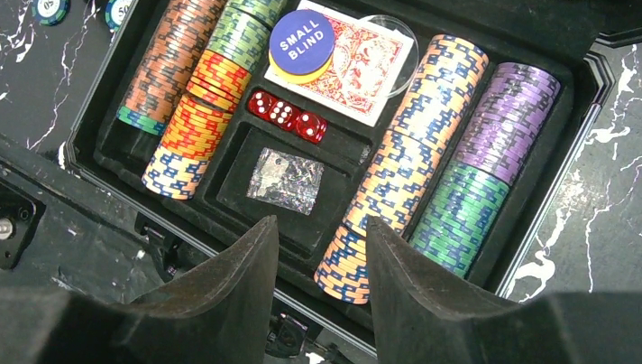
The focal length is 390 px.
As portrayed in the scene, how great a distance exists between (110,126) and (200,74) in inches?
3.59

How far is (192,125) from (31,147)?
20.5 centimetres

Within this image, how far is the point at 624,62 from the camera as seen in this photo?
0.254m

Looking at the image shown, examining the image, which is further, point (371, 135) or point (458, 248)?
point (371, 135)

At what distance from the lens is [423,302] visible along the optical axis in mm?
70

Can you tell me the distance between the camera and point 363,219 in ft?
0.801

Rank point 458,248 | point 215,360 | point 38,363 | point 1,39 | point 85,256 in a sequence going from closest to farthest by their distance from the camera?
point 38,363 < point 215,360 < point 458,248 < point 85,256 < point 1,39

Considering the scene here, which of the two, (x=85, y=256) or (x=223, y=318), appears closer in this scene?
(x=223, y=318)

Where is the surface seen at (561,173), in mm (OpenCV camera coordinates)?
(133, -5, 214)

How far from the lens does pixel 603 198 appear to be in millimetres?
252

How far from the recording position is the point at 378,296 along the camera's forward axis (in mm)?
108

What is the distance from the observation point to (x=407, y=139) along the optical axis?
24.0cm

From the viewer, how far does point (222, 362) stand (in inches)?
2.69

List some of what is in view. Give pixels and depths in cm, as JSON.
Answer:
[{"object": "filled chip rows", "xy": [181, 40], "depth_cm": 28.7}]

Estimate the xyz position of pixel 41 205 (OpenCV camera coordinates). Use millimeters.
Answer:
(-261, 22, 365)

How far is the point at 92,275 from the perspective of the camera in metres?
0.347

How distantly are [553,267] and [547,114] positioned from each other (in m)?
0.102

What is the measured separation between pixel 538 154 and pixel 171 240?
0.813 ft
